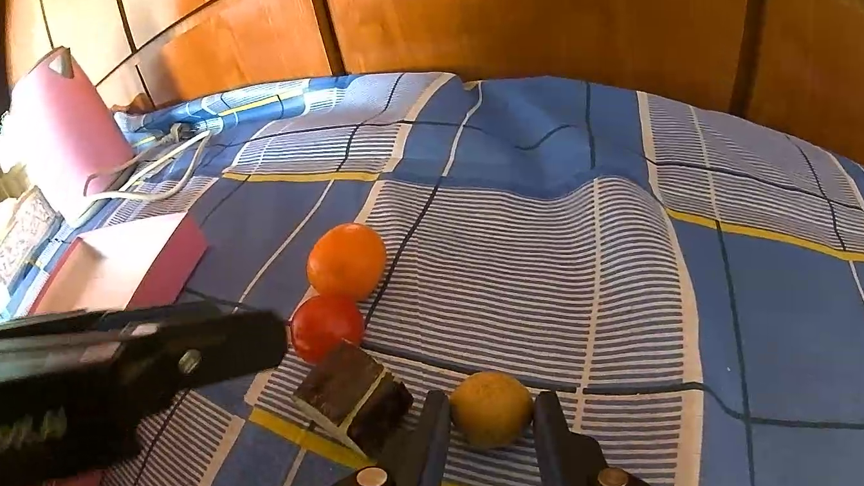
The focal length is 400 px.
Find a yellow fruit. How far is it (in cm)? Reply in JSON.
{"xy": [491, 407], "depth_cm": 11.8}
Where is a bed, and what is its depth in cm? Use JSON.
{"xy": [789, 299], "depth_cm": 15.2}
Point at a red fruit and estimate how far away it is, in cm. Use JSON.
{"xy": [326, 327], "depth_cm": 14.4}
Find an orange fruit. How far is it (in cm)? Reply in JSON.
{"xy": [346, 259], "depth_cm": 15.9}
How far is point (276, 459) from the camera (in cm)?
12.7
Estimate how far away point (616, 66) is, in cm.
28.1
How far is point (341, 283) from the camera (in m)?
0.157
